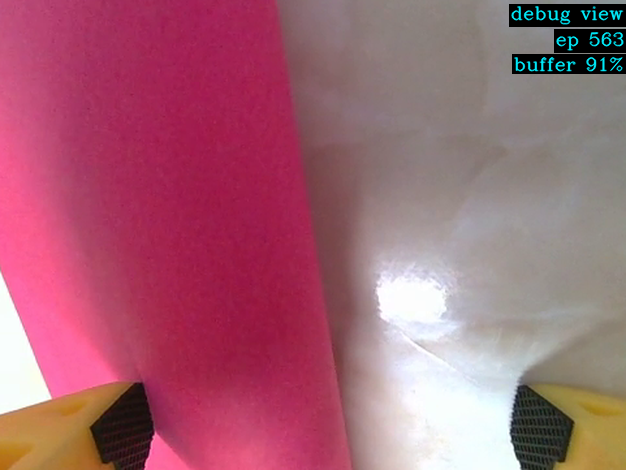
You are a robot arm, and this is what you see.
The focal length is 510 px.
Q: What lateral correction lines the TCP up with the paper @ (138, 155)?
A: About 34 millimeters to the left, I think.
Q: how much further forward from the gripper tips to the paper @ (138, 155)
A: That'd be 16 millimeters.
